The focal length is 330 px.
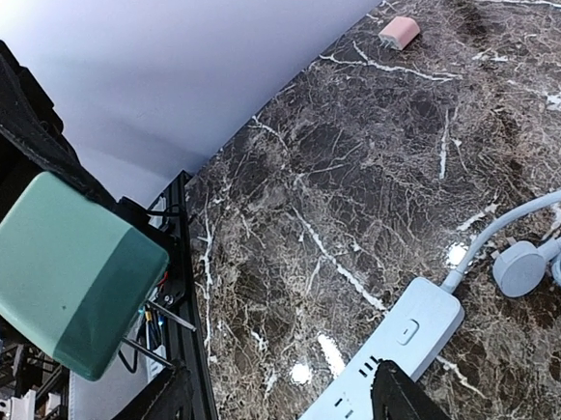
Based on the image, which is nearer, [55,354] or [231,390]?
[55,354]

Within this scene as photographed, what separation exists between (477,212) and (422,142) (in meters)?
0.102

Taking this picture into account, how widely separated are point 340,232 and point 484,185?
145mm

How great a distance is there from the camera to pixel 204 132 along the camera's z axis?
0.617 meters

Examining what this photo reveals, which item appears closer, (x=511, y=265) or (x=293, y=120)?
(x=511, y=265)

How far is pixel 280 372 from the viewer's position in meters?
0.286

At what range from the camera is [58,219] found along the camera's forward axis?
0.234 ft

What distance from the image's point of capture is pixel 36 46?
0.419 metres

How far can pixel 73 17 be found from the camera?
1.359ft

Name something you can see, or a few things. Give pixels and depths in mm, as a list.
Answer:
- pink block [401,32]: 377 mm

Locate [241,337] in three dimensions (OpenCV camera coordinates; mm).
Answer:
(-42, 138, 339)

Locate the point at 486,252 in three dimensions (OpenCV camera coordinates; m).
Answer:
(0.156, 0.032, 0.217)

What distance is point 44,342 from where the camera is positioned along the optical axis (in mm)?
62

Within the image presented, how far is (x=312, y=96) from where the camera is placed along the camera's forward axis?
48.4cm

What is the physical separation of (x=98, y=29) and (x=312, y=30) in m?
0.373

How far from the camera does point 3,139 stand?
110 mm

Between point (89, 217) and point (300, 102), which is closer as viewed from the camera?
point (89, 217)

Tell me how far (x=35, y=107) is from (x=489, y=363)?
294 mm
